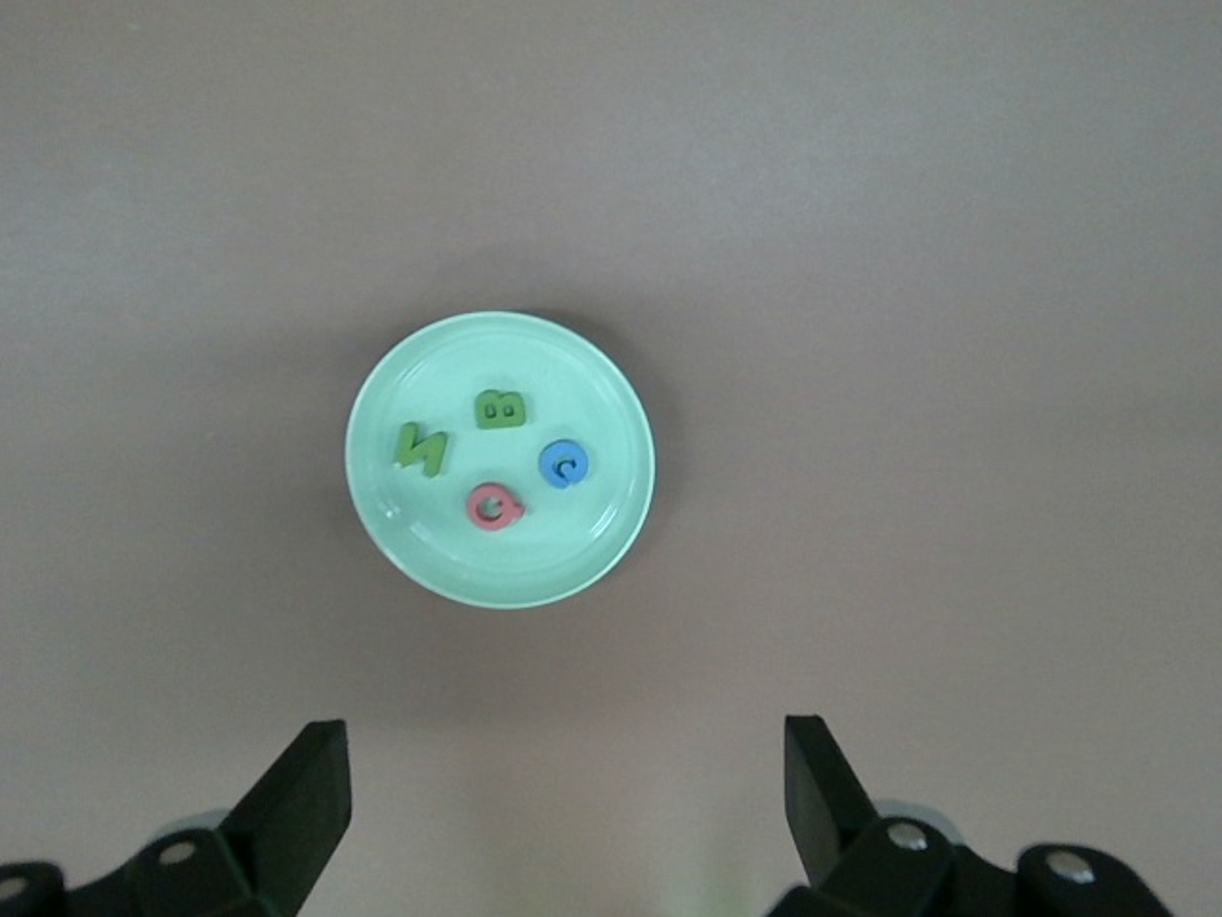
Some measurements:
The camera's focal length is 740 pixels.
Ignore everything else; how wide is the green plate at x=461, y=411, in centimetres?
approximately 19.8 centimetres
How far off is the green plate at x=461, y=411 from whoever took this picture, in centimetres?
approximately 48.6 centimetres
